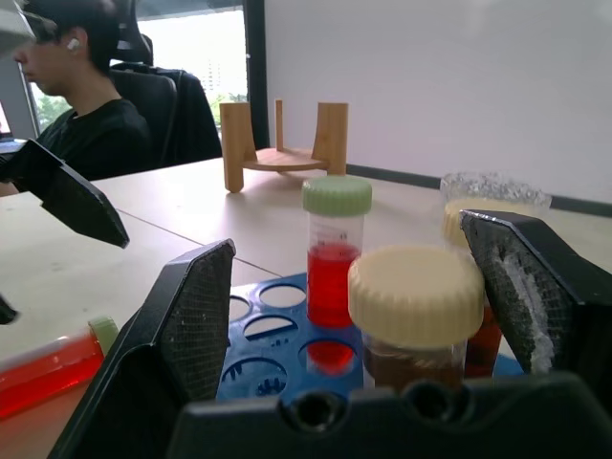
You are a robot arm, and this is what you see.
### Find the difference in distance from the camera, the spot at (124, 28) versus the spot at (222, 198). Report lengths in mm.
~330 mm

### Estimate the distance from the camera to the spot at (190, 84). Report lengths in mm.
~931 mm

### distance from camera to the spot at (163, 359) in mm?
~61 mm

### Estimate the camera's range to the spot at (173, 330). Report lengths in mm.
~64 mm

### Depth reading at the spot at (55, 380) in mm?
~198 mm

